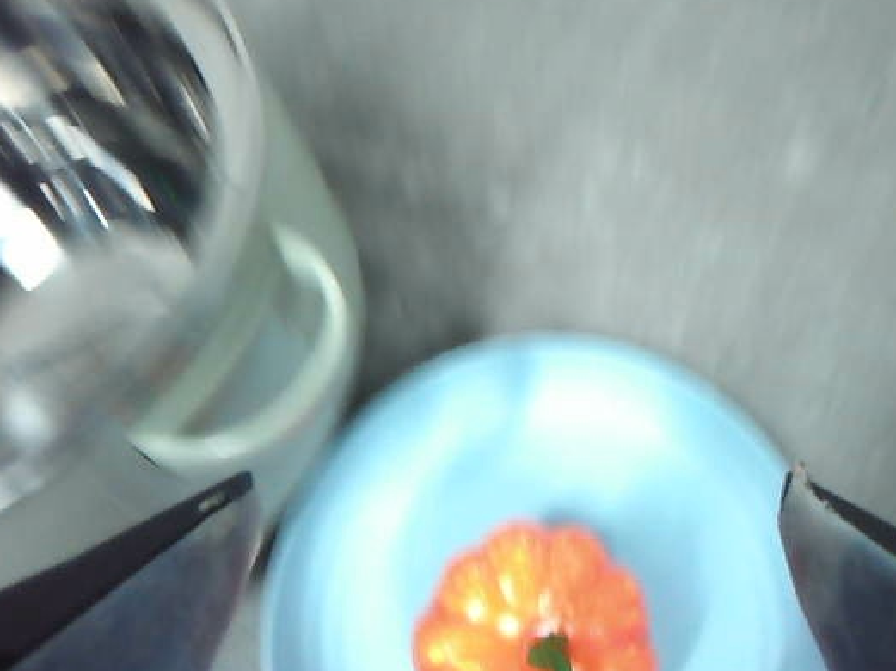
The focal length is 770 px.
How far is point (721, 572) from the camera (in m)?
0.292
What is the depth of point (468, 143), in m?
0.394
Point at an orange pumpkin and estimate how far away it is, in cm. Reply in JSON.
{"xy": [532, 611], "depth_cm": 23.8}
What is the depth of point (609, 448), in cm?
31.7
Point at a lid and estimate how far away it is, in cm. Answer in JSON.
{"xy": [107, 109], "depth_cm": 32.0}
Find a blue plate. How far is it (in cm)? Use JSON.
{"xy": [582, 430], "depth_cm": 32.0}
